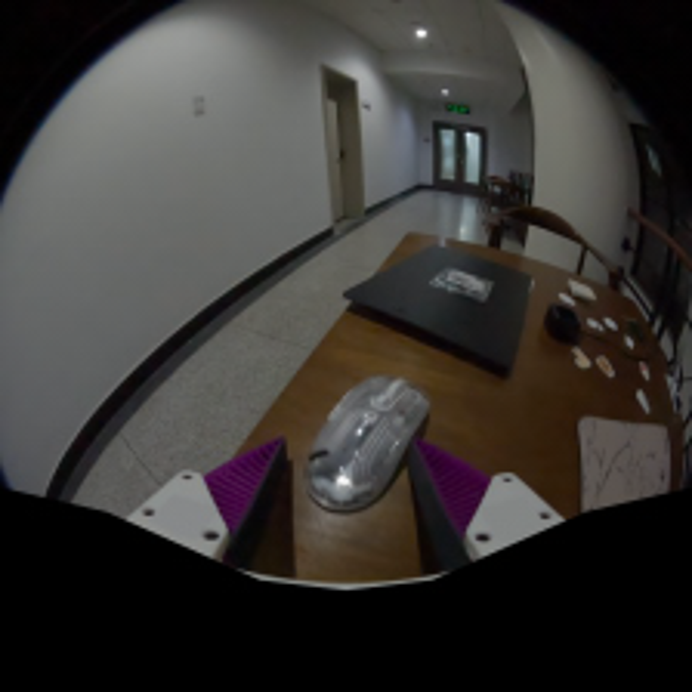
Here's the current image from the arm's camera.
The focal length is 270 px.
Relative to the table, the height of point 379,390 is 2.4 centimeters.
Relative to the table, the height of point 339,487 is 1.8 centimeters.
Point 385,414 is 2.7 centimeters above the table.
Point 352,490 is 1.8 centimeters above the table.
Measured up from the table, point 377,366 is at 0.0 centimeters.
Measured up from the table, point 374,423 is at 2.8 centimeters.
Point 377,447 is 2.6 centimeters above the table.
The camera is 19.5 centimeters above the table.
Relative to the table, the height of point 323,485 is 1.6 centimeters.
